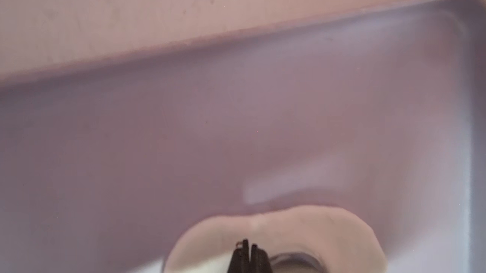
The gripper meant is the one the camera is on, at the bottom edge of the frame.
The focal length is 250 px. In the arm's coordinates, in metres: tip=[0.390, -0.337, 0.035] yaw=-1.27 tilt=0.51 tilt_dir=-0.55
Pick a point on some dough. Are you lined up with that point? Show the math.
Dough: pixel (334, 235)
Going straight down, the gripper lands at: (230, 237)
Gap right in the image: about 0.055 m
Gap up in the image: about -0.011 m
Image right, in the arm's axes = (cos(yaw), sin(yaw)) = (cos(-1.27), sin(-1.27)) = (0.296, -0.955)
Image up, in the arm's axes = (-sin(yaw), cos(yaw)) = (0.955, 0.296)
Move = gap right * image right + gap up * image up = 0.055 * (0.296, -0.955) + (-0.011) * (0.955, 0.296) = (0.006, -0.056) m
Target = tip + move = (0.390, -0.337) + (0.006, -0.056) = (0.396, -0.393) m
Length of the move = sqrt(0.006^2 + (-0.056)^2) = 0.056 m
Lined up (within 0.02 m)? 0.056 >= 0.02, so no
